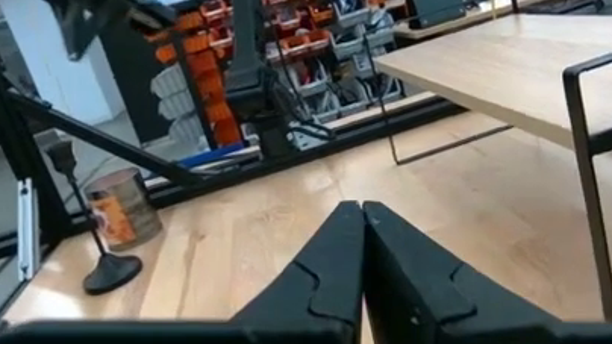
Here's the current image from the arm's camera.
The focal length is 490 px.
what's the gap in depth from the point at 35,109 to the point at 287,32
Answer in cm. Answer: about 171.8 cm
Range to the point at 453,5? Answer in cm. Answer: about 229.0 cm
Who's closer to the camera, the point at 546,244 or the point at 255,68? Answer: the point at 546,244
I want to know how far the point at 430,226 is from the camera. Answer in cm. Answer: about 49.0 cm
Depth estimate for the point at 405,156, please. Answer in cm. Answer: about 67.9 cm
